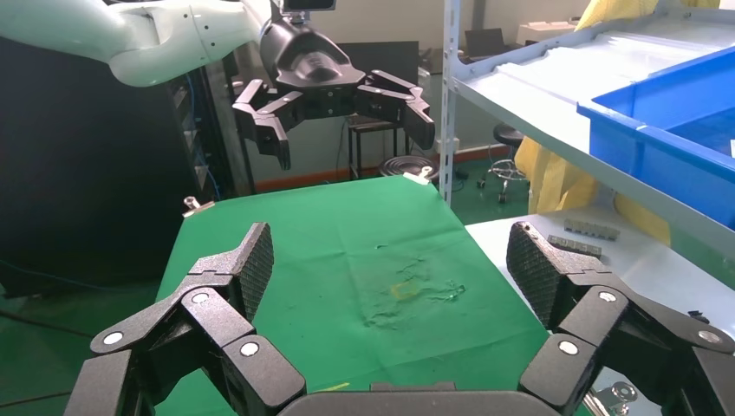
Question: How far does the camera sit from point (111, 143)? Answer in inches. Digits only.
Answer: 60.3

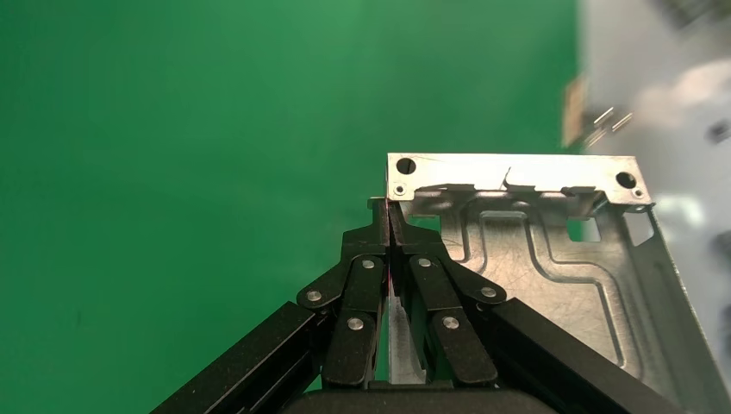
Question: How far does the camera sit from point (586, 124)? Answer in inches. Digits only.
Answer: 14.6

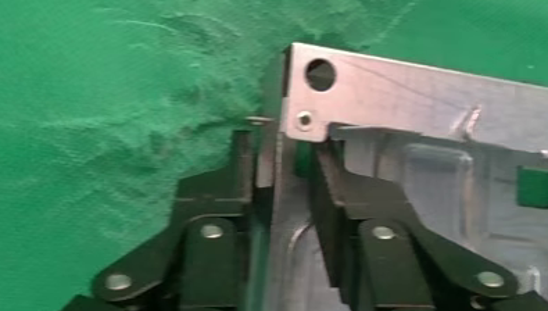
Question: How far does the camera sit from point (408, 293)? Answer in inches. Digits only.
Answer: 3.7

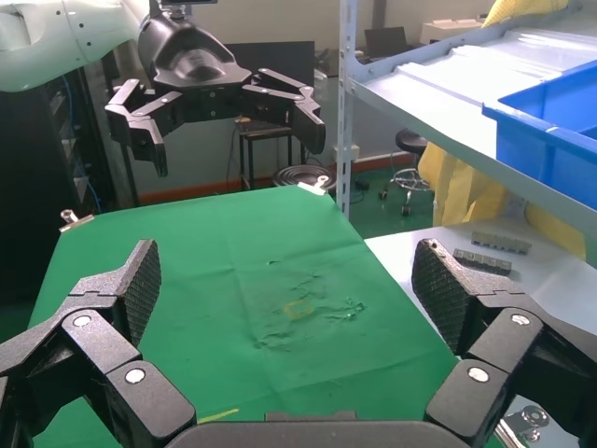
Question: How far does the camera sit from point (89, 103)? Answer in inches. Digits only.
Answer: 80.0

